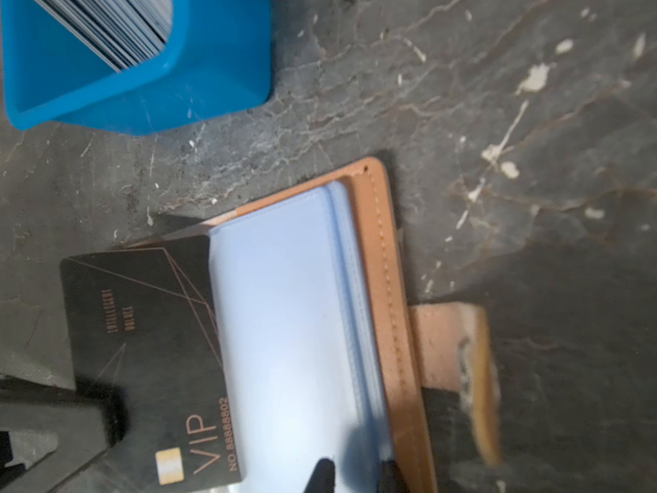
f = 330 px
If I want a cropped picture showing the snap strap near (442, 344) without the black card near (147, 359), should I cut from the left or right side?
Options: left | right
=> left
To slide the snap strap near (442, 344) to the horizontal centre of the photo, which way should it move, right or left?
Options: left | right
=> left
